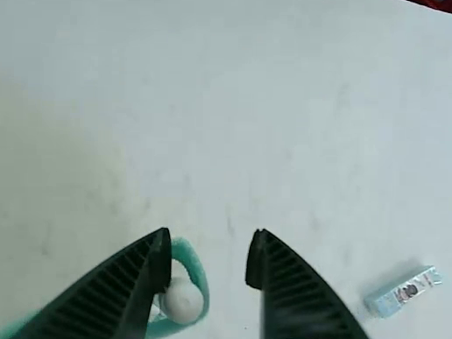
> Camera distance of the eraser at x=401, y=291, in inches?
~12.8 in
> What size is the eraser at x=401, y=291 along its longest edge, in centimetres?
~6.9 cm
